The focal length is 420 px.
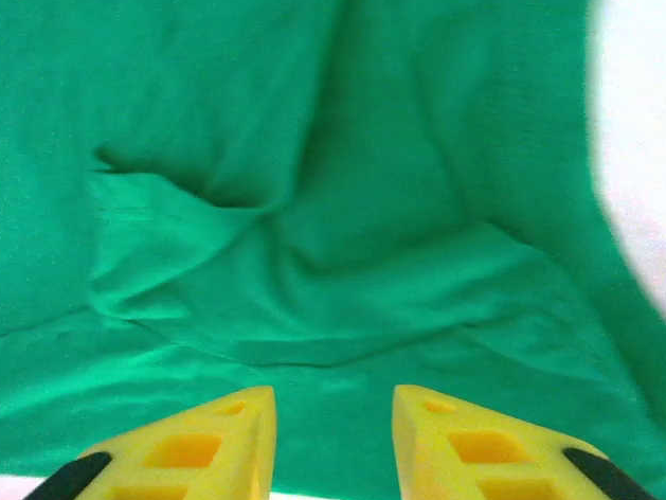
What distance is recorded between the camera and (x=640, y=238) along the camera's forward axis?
12.7 centimetres

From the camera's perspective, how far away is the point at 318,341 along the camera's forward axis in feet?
0.577

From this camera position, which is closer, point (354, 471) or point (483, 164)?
point (483, 164)

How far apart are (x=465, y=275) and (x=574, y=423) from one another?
0.213 feet

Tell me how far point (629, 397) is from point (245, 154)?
0.522 feet

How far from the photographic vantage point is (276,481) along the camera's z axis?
0.677 ft

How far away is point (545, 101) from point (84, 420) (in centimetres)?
29.2

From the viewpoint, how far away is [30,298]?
0.238 metres

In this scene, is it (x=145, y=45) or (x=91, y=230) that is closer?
(x=145, y=45)

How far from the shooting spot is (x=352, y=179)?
0.148 meters

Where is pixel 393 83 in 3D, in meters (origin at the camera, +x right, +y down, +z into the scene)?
(0.020, -0.054, 0.136)

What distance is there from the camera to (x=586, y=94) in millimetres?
120

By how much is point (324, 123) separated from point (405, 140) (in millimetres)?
30

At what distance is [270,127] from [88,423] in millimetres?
220

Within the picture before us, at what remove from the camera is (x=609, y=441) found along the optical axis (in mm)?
144

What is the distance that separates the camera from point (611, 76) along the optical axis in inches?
4.62

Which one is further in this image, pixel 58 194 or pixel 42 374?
pixel 42 374

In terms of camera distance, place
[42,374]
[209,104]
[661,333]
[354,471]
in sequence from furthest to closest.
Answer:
1. [42,374]
2. [354,471]
3. [209,104]
4. [661,333]

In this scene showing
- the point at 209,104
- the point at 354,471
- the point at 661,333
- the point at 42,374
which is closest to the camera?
the point at 661,333

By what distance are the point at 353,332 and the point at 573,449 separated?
0.109 metres

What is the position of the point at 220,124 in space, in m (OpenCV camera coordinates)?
(-0.044, -0.049, 0.163)

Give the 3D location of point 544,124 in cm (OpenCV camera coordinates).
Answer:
(6.3, -3.8, 12.4)

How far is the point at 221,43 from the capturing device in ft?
0.505
